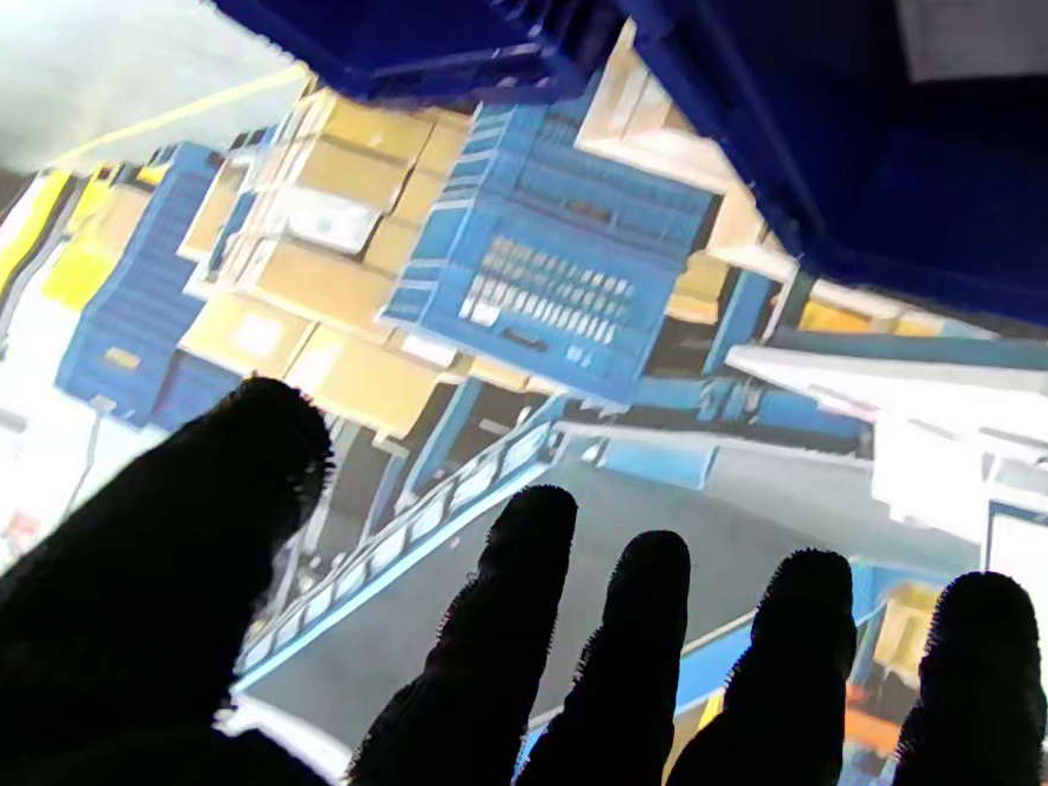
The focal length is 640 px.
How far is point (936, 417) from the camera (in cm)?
41.5
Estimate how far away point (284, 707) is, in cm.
43.4
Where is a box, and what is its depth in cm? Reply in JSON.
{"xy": [244, 333], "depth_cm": 47.2}
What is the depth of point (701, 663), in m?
0.40
